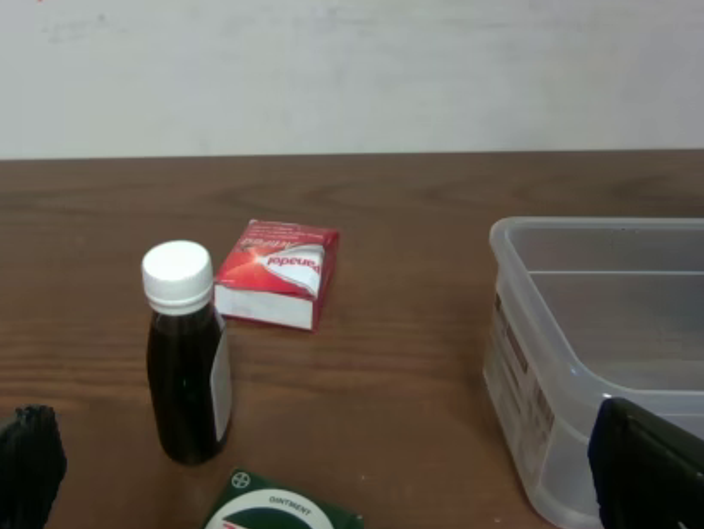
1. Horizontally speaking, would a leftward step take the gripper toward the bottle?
yes
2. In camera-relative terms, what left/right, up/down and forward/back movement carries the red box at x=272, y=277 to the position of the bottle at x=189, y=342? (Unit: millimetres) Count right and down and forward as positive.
[-28, 20, -118]
